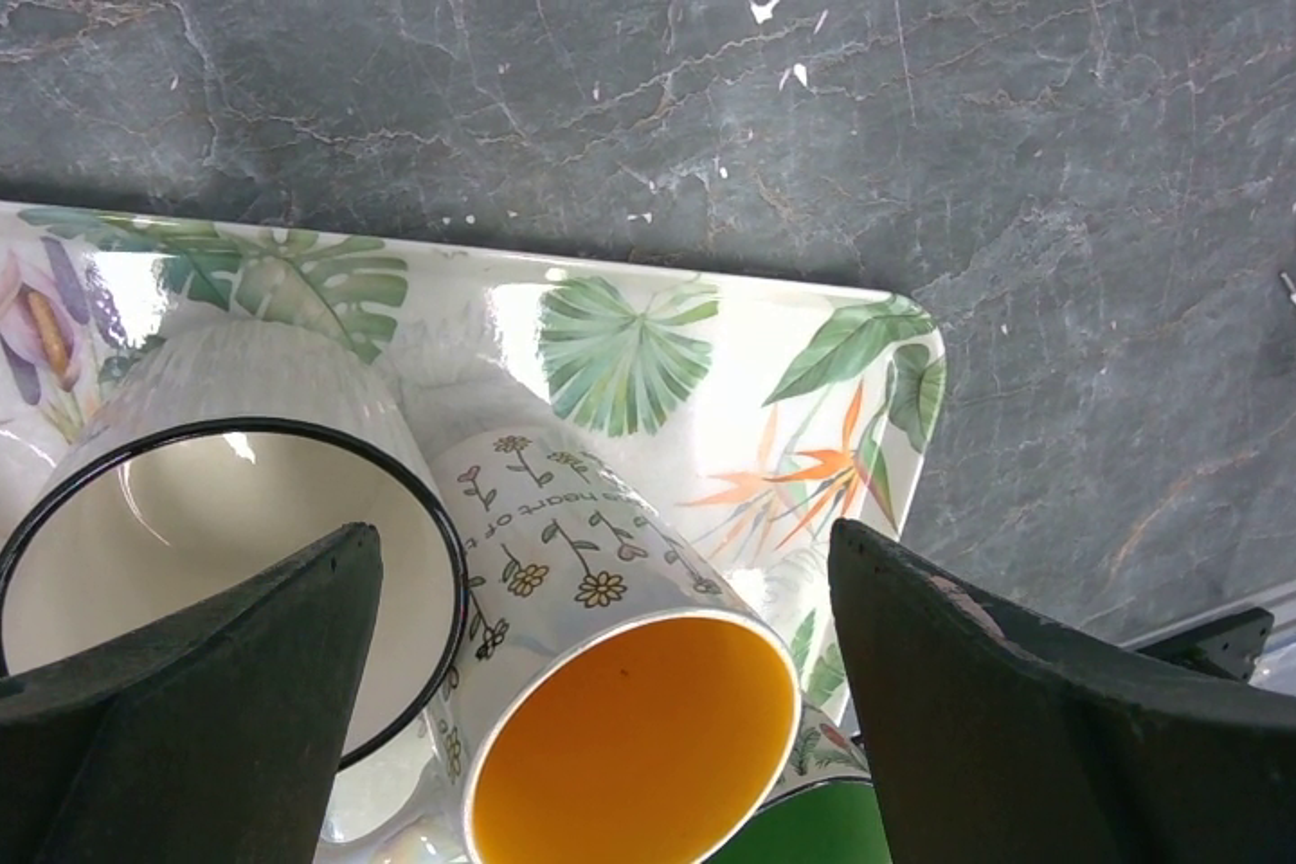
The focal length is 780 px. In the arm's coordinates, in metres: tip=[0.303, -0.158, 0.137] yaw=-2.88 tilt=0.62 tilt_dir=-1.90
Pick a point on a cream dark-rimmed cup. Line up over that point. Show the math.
Cream dark-rimmed cup: at (107, 549)
Going straight down, the gripper lands at: (466, 363)
Offset right in the image ≈ -0.104 m
Offset up in the image ≈ -0.028 m
Image right, in the arm's axes = (cos(yaw), sin(yaw)) = (cos(-2.88), sin(-2.88)) = (-0.966, -0.259)
Image up, in the arm's axes = (-sin(yaw), cos(yaw)) = (0.259, -0.966)
Move = offset right × image right + offset up × image up = -0.104 × (-0.966, -0.259) + (-0.028) × (0.259, -0.966) = (0.093, 0.054) m
Goal = tip + move = (0.303, -0.158) + (0.093, 0.054) = (0.396, -0.104) m
Distance to move = √(0.093² + 0.054²) = 0.108 m
Lined up already (within 0.02 m)? 0.108 ≥ 0.02, so no
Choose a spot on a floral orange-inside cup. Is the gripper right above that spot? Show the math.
Floral orange-inside cup: at (616, 706)
Going straight down, the gripper lands at: (466, 363)
Offset right in the image ≈ 0.026 m
Offset up in the image ≈ -0.096 m
Image right, in the arm's axes = (cos(yaw), sin(yaw)) = (cos(-2.88), sin(-2.88)) = (-0.966, -0.259)
Image up, in the arm's axes = (-sin(yaw), cos(yaw)) = (0.259, -0.966)
Move = offset right × image right + offset up × image up = 0.026 × (-0.966, -0.259) + (-0.096) × (0.259, -0.966) = (-0.050, 0.086) m
Goal = tip + move = (0.303, -0.158) + (-0.050, 0.086) = (0.253, -0.072) m
Distance to move = √((-0.050)² + 0.086²) = 0.099 m
Lined up (within 0.02 m)? 0.099 ≥ 0.02, so no
